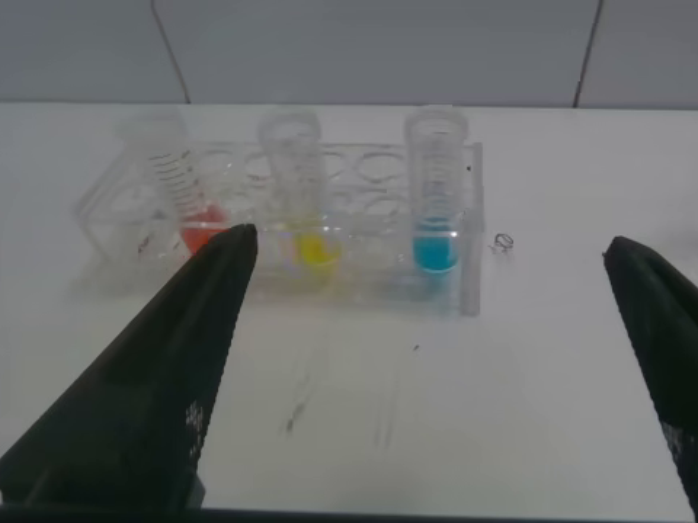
the blue tube at (x=435, y=196) camera depth = 24.6 cm
the yellow tube at (x=306, y=204) camera depth = 28.9 cm
the surface at (x=516, y=340) camera depth = 27.6 cm
direct distance the surface at (x=404, y=372)–the surface at (x=87, y=272) = 24.2 cm
